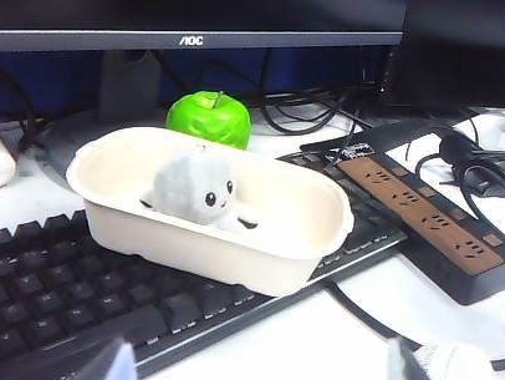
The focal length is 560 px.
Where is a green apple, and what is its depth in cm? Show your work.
Location: (207, 114)
Opposite edges: (173, 103), (249, 125)
Size in the image = √((249 − 173)² + (125 − 103)²) = 79 px
Actual size ≈ 7.4 cm
Distance from the camera = focal length × actual size ÷ size in the image = 560 × 7.4 ÷ 79 = 52.5 cm
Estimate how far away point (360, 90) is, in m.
0.841
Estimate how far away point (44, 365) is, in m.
0.294
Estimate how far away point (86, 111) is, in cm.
62.1
